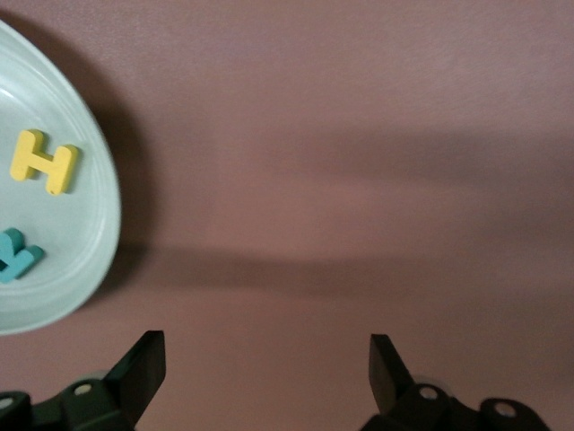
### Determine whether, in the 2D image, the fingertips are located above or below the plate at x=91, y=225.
Below

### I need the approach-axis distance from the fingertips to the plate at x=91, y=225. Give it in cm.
Approx. 6.2 cm

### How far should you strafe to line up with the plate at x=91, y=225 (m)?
0.118 m left

